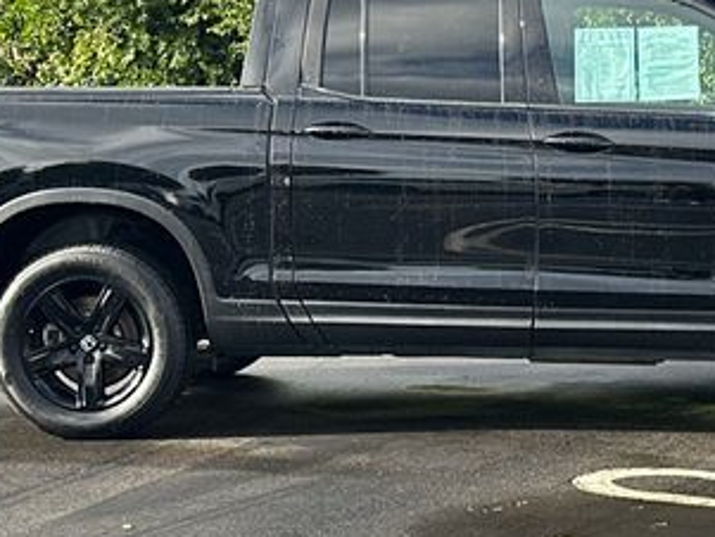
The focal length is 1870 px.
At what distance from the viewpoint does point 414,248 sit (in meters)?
7.39

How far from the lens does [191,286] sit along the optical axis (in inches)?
304

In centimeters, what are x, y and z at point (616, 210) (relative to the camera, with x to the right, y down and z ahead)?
(100, -22, 723)

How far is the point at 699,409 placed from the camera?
8.10 metres

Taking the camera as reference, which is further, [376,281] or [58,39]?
[58,39]

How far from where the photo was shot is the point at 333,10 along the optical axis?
7636mm

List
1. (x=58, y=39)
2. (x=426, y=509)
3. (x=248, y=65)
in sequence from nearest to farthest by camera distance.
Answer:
(x=426, y=509) < (x=248, y=65) < (x=58, y=39)

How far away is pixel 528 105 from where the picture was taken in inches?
289

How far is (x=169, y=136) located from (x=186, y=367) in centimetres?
94

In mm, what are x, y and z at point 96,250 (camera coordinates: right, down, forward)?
(-1049, -74, 7653)

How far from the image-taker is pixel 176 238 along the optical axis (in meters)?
7.55

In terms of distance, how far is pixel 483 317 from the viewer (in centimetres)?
734

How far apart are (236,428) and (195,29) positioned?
8422 millimetres

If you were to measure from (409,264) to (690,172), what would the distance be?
1.16m

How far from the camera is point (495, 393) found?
8654 millimetres

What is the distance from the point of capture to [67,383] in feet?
25.5

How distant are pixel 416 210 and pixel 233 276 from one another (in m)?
0.78

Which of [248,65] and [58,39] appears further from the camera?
[58,39]

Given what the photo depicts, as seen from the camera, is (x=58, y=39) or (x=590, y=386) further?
(x=58, y=39)

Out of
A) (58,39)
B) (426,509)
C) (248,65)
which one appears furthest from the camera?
(58,39)

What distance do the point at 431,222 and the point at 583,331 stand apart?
28.9 inches

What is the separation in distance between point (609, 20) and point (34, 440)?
9.44 feet

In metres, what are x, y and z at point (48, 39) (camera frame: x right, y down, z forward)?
(-2.68, -2.00, 16.48)
